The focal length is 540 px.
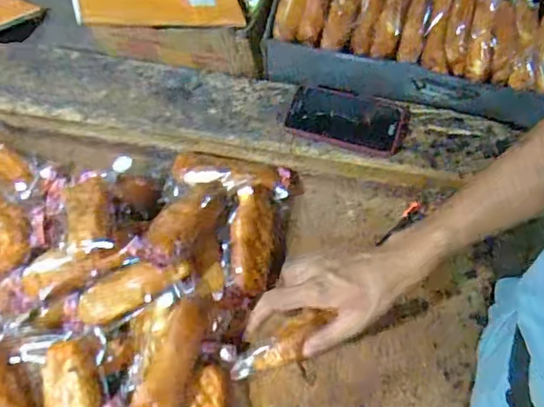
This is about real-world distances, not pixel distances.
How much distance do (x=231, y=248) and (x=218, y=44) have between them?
280mm

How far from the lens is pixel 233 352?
2.032ft

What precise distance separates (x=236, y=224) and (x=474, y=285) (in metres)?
0.294

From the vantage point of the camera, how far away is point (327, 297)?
1.770ft

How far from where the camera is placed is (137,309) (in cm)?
62.8

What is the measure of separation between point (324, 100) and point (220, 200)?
187 millimetres

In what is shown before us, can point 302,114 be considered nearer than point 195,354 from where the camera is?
No

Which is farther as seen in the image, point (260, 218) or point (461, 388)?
point (260, 218)

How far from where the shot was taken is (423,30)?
65.9 centimetres

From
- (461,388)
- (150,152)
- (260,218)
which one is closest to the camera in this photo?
(461,388)

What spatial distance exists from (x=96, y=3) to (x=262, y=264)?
37.7 cm

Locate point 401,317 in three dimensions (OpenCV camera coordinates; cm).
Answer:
(15.3, 13.5, 63.7)

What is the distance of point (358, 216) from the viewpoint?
0.695 meters

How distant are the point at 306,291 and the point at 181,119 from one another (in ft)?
1.016

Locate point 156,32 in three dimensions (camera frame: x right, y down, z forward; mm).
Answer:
(-154, -231, 741)

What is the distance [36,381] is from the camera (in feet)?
1.934

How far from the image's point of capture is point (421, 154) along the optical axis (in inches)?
26.38

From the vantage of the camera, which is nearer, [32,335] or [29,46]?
[32,335]

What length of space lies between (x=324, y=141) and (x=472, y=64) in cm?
21.0

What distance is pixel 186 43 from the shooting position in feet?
2.441

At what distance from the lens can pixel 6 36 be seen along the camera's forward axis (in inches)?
34.06

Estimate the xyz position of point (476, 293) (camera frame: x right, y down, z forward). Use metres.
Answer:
(0.244, 0.107, 0.631)

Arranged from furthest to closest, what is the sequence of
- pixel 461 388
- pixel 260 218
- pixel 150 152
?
1. pixel 150 152
2. pixel 260 218
3. pixel 461 388
